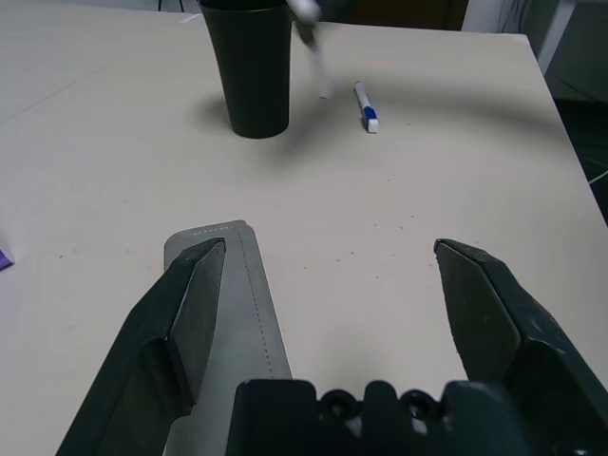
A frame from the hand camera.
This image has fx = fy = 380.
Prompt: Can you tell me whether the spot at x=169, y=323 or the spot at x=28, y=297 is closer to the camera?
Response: The spot at x=169, y=323

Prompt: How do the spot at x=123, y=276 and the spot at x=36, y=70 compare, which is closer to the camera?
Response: The spot at x=123, y=276

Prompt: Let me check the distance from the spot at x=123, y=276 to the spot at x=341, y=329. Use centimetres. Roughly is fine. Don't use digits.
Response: Fifteen centimetres

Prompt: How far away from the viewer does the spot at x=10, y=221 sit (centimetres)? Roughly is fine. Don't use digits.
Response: Twenty-nine centimetres

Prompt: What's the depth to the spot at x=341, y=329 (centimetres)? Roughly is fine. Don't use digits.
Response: Twenty-one centimetres

